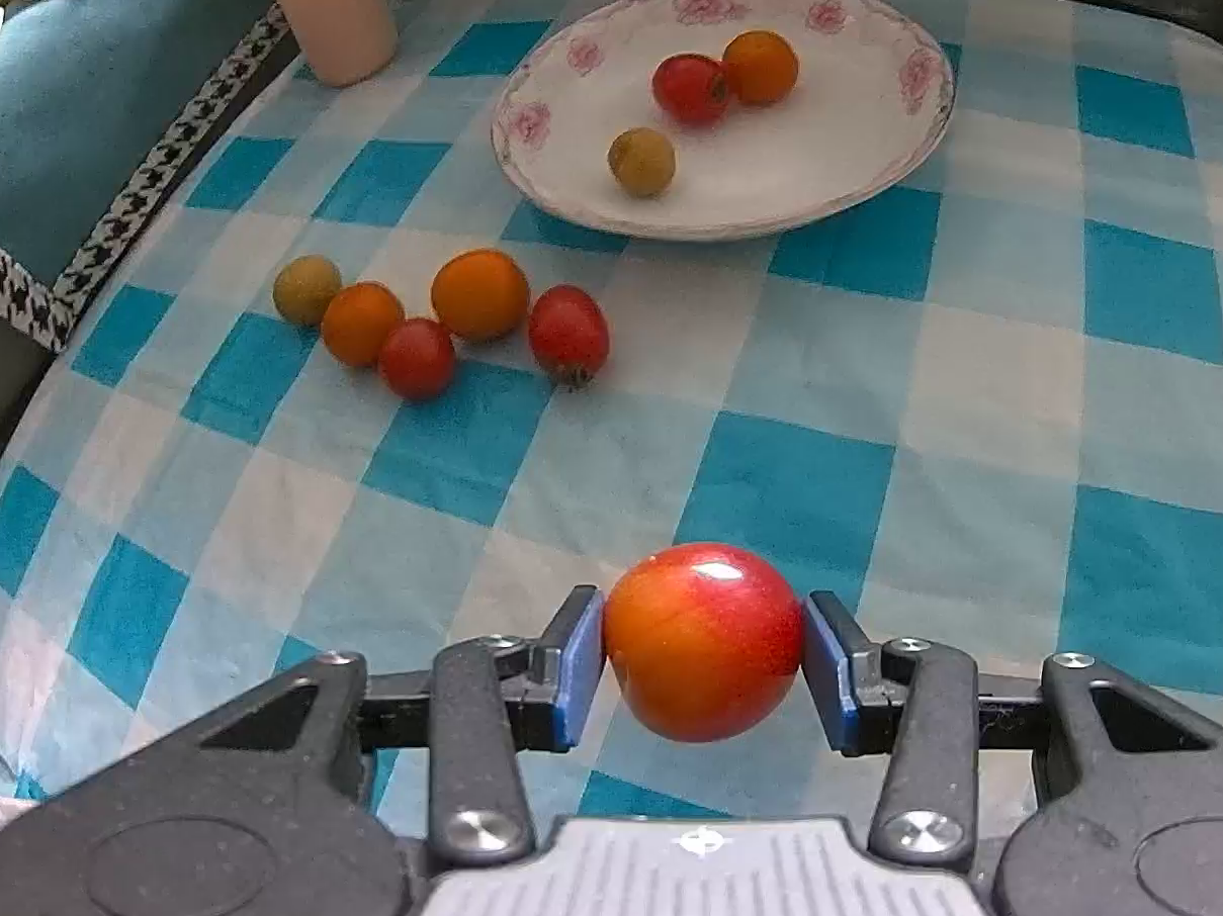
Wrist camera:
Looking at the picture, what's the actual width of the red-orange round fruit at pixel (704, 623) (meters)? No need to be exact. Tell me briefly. 0.03 m, roughly.
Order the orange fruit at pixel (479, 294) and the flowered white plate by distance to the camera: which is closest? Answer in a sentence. It looks like the orange fruit is nearer.
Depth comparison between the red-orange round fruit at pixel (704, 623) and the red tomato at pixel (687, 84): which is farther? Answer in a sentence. The red tomato, it's more distant.
